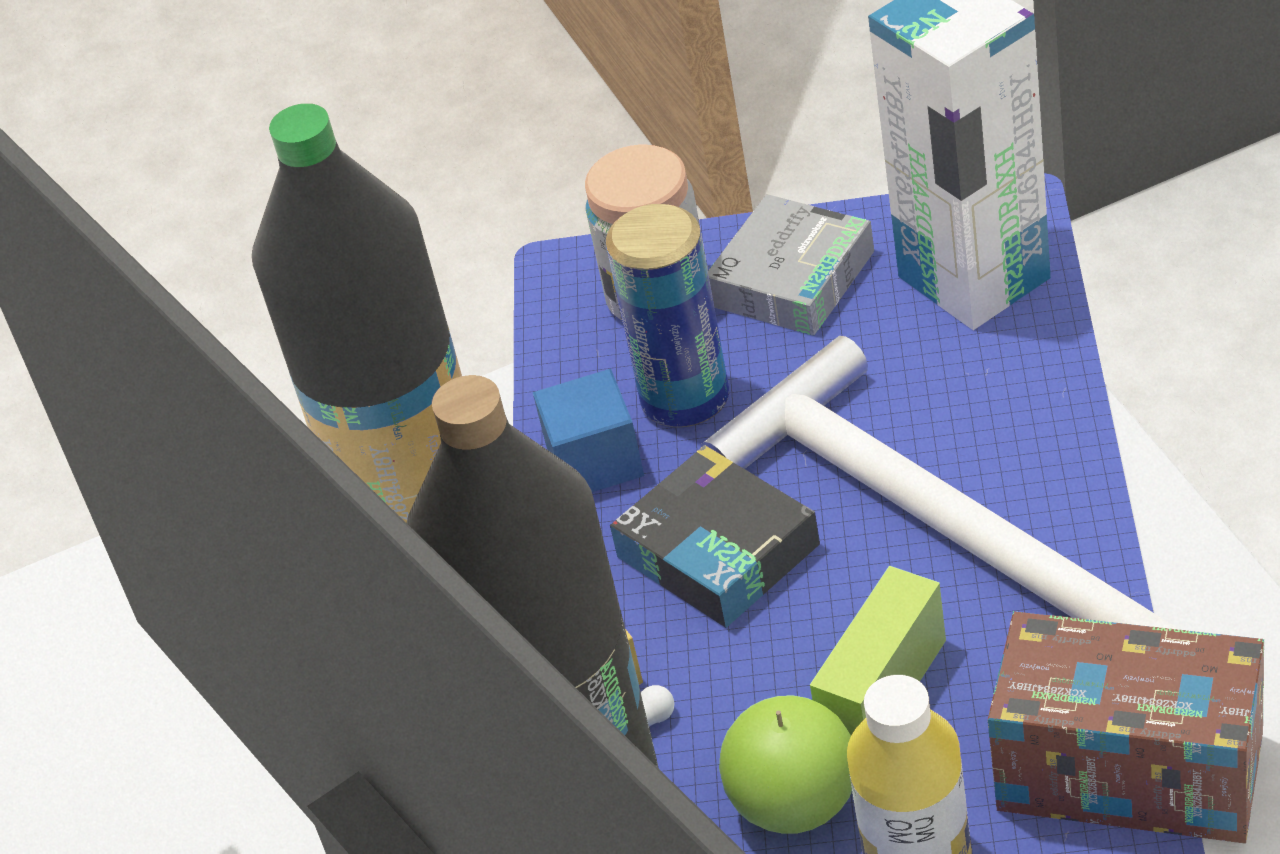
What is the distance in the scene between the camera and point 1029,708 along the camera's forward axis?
52.21 inches

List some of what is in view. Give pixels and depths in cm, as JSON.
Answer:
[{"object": "block", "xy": [882, 643], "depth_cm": 140.5}, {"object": "box", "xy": [963, 150], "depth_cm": 152.7}]

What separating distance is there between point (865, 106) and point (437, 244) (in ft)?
1.745

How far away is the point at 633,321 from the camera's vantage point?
154.6 centimetres

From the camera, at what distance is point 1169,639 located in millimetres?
1343

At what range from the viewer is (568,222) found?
318.1cm

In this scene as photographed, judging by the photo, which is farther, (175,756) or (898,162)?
(898,162)

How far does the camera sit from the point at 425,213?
3231 millimetres

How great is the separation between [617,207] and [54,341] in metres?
0.514

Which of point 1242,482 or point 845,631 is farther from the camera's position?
point 1242,482

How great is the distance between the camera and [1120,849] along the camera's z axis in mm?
1352

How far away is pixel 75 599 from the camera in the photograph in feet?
5.194

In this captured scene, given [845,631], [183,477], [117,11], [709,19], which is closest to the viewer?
[183,477]

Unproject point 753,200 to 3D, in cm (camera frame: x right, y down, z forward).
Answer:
(13.1, -26.1, 315.8)

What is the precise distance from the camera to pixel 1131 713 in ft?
4.314

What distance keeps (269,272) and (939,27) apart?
1.301 ft

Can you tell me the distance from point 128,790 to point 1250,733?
59.3 cm

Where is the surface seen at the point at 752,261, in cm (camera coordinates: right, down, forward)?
(6.8, -10.0, 165.5)
